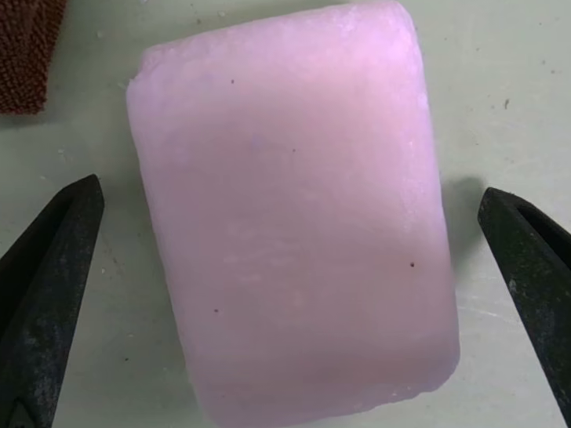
Length of the straight line joining point (400, 269) and point (247, 171), in inches?
Answer: 1.5 in
Could you work out the distance between point (292, 402) and point (14, 190), in inches?
Answer: 3.3 in
What's the camera depth reading for point (400, 269), in inches?
Answer: 4.2 in
Distance of point (359, 424) from camera < 7 in? Answer yes or no.
Answer: yes
Distance from camera to point (292, 402): does it exceed 9 in? Answer yes or no.
Answer: no
Measure the straight-line distance from point (452, 357) to point (302, 367). Answer in inches.
Answer: 1.3 in
Work out how far point (452, 357) is from the camera's viewpoint. Answer in inches.
Answer: 4.4 in
